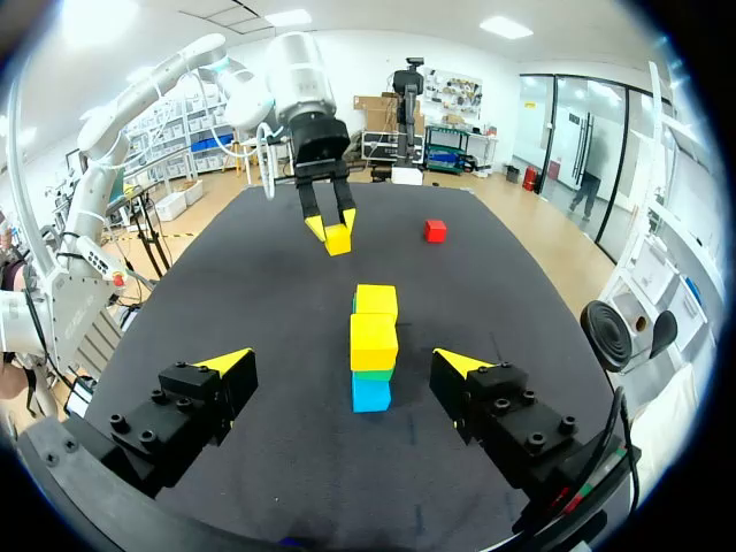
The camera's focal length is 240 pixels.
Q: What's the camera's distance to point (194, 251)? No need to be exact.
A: approximately 0.4 m
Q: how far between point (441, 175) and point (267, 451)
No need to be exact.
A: approximately 4.0 m
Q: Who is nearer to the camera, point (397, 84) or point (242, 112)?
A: point (242, 112)
